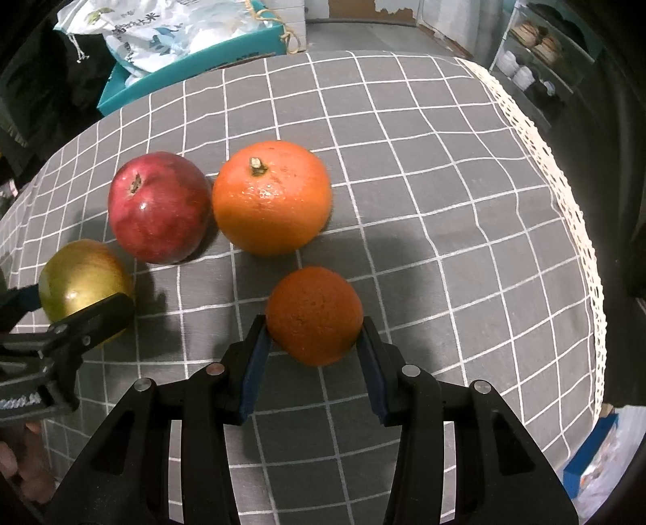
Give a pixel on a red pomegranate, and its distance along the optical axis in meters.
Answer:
(160, 208), 0.104 meters

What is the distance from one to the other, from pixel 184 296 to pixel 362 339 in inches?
4.45

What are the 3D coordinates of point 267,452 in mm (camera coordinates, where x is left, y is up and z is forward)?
(25, -106, 106)

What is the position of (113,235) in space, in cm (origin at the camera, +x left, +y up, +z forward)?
(16.7, 2.2, 15.9)

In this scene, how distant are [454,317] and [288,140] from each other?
167 mm

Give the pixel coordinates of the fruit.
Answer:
(81, 275)

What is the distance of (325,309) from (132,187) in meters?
0.12

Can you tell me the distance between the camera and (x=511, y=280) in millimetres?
126

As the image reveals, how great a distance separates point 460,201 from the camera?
0.14 metres

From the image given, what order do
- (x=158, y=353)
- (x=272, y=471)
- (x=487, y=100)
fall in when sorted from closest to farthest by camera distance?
(x=272, y=471)
(x=158, y=353)
(x=487, y=100)

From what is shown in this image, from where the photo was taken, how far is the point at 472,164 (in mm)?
148

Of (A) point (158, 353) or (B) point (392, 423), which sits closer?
(B) point (392, 423)

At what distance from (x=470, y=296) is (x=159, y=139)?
10.89 inches

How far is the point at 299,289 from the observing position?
101mm

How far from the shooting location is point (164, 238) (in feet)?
0.37

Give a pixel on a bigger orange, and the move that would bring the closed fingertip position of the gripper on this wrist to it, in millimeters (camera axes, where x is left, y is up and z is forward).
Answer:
(271,198), offset (19, 64, -24)

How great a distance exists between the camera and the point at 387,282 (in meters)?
0.14

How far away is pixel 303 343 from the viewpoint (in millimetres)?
96

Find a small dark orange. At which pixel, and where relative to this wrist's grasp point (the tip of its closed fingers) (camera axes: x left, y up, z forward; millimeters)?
[314, 311], offset (0, 17, -33)

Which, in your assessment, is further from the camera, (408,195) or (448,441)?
(408,195)

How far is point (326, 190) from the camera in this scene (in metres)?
0.12
